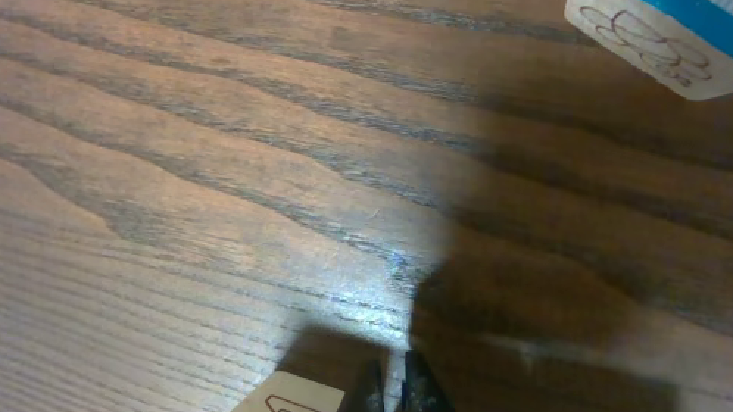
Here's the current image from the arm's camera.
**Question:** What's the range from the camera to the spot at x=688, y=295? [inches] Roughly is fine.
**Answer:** 4 inches.

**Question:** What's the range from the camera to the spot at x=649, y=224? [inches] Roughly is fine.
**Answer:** 4 inches.

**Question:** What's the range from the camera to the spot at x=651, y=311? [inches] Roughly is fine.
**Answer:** 4 inches.

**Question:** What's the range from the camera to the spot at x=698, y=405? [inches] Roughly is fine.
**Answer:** 4 inches.

